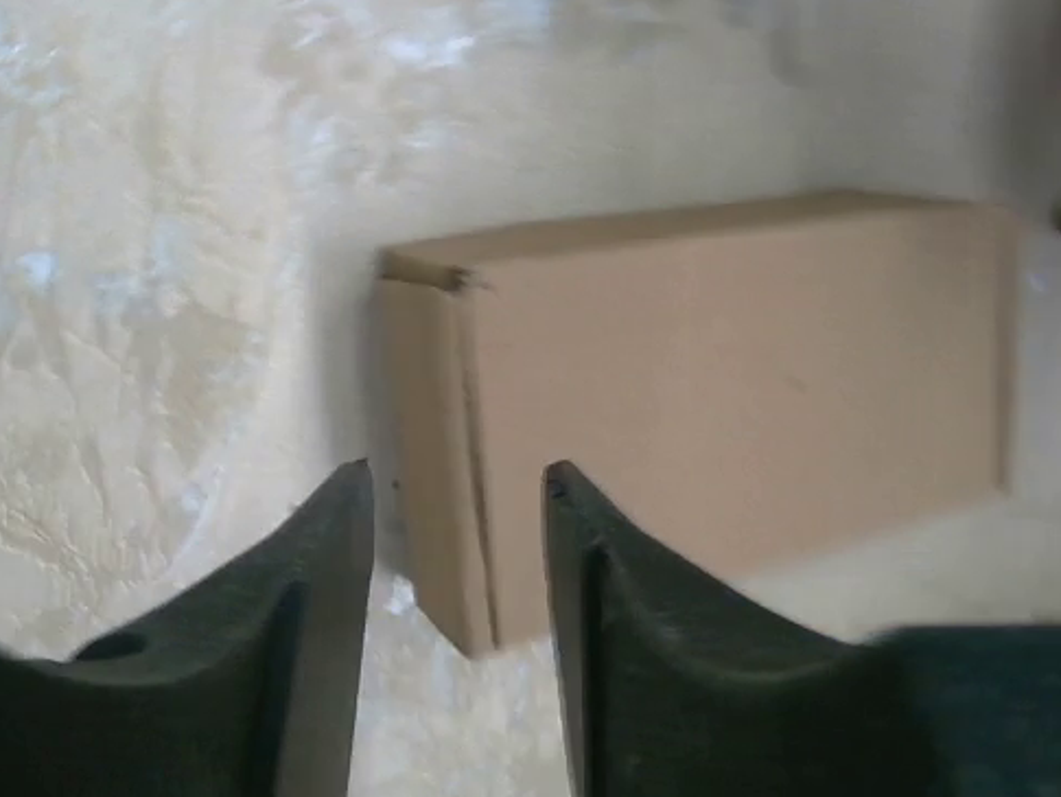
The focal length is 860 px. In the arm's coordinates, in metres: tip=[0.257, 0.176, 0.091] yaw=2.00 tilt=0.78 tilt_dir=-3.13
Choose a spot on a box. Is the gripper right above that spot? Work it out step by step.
Box: at (777, 377)
Where the gripper would land: (333, 392)
Gap right in the image ~ 0.105 m
Gap up in the image ~ 0.005 m
Image right, in the arm's axes = (cos(yaw), sin(yaw)) = (cos(2.00), sin(2.00)) = (-0.416, 0.909)
Image up, in the arm's axes = (-sin(yaw), cos(yaw)) = (-0.909, -0.416)
Move = gap right * image right + gap up * image up = 0.105 * (-0.416, 0.909) + 0.005 * (-0.909, -0.416) = (-0.048, 0.093) m
Goal = tip + move = (0.257, 0.176) + (-0.048, 0.093) = (0.209, 0.269) m
Length of the move = sqrt((-0.048)**2 + 0.093**2) = 0.105 m
Lined up (within 0.02 m)? 0.105 >= 0.02, so no
